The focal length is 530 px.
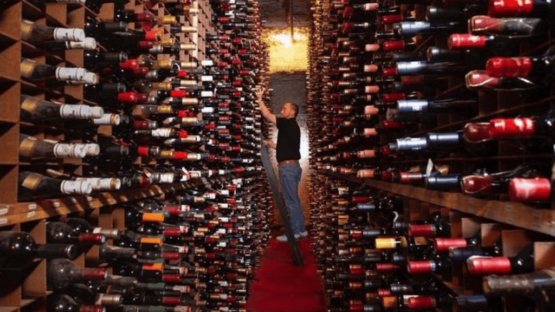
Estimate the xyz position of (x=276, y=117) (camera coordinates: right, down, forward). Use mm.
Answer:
(-16, -451, 6191)

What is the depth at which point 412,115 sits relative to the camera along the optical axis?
5.37 feet

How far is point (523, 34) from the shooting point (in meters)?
0.97

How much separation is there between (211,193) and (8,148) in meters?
2.37

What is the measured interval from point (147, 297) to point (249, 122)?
3847 mm

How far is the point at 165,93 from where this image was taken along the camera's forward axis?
96.3 inches

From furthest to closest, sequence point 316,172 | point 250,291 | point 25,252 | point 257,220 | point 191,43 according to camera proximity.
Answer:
point 316,172 → point 257,220 → point 250,291 → point 191,43 → point 25,252

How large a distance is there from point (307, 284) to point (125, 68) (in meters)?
3.55

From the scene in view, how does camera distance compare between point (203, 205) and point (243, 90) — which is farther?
point (243, 90)

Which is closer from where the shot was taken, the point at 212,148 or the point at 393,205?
the point at 393,205

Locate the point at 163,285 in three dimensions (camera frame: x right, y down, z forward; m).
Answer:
(-0.42, 0.48, 1.97)

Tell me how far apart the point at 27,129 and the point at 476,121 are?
1114 mm

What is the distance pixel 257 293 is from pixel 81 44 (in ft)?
12.2

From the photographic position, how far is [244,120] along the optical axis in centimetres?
539

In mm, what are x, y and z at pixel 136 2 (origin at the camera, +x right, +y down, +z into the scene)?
(-580, -631, 2182)

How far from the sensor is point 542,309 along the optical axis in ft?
2.69

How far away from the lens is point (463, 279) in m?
1.38

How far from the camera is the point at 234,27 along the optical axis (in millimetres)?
5059

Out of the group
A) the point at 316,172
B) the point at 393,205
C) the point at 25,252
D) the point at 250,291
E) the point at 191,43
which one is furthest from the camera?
the point at 316,172

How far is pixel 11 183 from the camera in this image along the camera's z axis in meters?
1.20

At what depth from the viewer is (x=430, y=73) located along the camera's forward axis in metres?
1.44

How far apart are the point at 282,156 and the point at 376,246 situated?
4207mm

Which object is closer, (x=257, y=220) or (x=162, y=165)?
(x=162, y=165)
